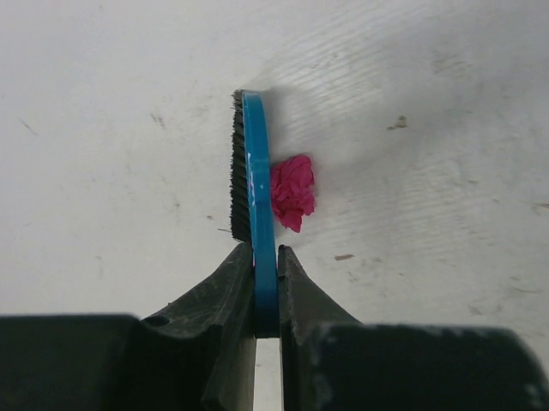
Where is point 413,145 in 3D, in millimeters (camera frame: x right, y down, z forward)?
(80, -34, 212)

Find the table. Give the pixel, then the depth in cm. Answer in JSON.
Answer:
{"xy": [476, 128], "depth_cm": 19.9}

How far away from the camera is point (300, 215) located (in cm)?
23.8

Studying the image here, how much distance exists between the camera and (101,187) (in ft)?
0.941

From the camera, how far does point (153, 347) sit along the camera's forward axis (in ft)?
0.128

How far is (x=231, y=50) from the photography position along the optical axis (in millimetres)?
224

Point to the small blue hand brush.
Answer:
[253,184]

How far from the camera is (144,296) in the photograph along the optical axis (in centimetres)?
31.2

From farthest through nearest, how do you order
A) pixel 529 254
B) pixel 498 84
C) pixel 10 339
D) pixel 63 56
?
pixel 63 56, pixel 529 254, pixel 498 84, pixel 10 339

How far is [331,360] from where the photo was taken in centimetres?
3.0

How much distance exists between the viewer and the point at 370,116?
0.213 meters

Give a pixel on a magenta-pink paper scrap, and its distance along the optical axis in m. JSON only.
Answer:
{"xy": [293, 192], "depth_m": 0.232}

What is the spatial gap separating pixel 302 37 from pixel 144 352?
0.207m

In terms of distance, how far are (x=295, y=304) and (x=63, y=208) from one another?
0.284 metres

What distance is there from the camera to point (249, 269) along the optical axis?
0.114 m

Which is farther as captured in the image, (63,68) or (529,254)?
(63,68)

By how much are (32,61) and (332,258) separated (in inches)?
10.04

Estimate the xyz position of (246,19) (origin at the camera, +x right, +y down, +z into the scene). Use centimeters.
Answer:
(-1.6, -10.8, 21.6)

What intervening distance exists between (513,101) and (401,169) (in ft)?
0.215

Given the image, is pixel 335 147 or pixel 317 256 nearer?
pixel 335 147
